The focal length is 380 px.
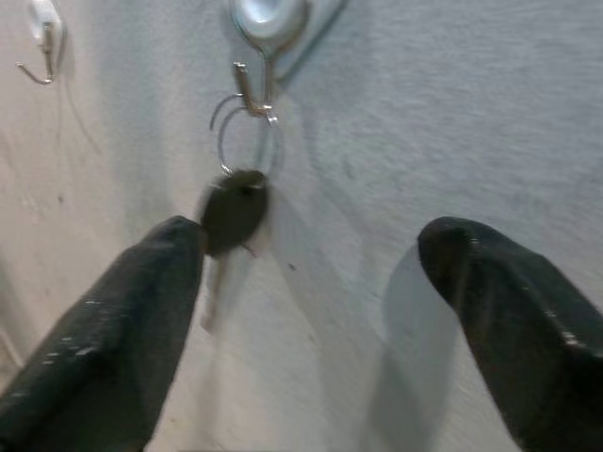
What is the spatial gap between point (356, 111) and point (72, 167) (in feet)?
0.920

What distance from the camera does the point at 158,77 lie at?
0.573ft

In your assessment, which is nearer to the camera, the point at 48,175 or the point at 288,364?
the point at 288,364

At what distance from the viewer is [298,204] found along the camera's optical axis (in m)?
0.136

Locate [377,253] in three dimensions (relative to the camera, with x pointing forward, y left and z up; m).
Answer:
(0.118, -0.023, -0.010)

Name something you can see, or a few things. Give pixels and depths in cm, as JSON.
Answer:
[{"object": "dark-headed key", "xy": [233, 215], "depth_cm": 14.2}]

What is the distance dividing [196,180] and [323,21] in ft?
0.317

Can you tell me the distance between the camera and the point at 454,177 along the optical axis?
0.094 meters

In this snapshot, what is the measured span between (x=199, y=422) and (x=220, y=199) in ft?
0.700

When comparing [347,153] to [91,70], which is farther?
[91,70]

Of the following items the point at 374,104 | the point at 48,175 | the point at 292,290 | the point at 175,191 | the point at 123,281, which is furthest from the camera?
the point at 48,175

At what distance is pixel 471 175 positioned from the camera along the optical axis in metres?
0.091

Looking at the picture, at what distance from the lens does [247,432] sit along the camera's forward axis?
0.224 meters

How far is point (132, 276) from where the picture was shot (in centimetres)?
6.8

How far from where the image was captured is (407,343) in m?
0.120

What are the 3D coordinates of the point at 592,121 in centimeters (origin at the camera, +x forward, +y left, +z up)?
(7.3, -5.6, 1.9)

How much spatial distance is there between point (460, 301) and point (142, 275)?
71mm

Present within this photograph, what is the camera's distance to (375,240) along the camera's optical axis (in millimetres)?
117
